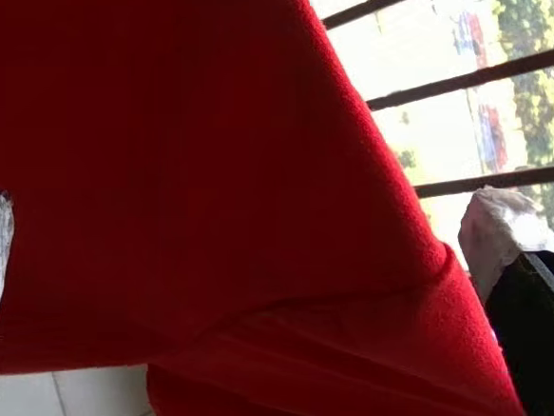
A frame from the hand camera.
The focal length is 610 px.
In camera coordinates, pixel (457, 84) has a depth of 83.3 centimeters.
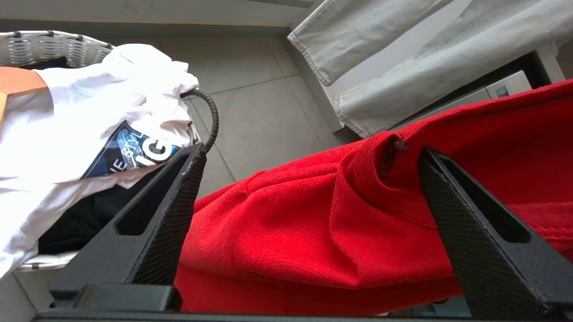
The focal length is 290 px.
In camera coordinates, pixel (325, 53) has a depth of 81.5 centimeters.
